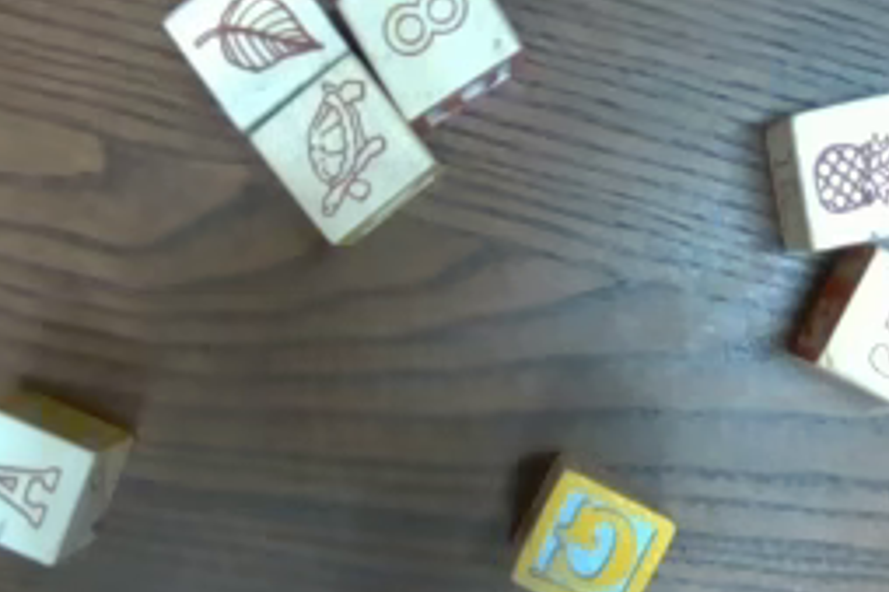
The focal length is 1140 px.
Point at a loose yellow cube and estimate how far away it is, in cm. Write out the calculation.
Pixel: (589, 544)
Edges: (529, 518), (648, 578)
Apparent size = √((648 - 529)² + (578 - 518)²) = 133 px
True size ≈ 3.1 cm
Distance from the camera = focal length × true size / apparent size = 1140 × 3.1 / 133 = 26.6 cm
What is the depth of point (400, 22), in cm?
24.6
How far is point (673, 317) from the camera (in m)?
0.286
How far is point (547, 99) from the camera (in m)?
0.277
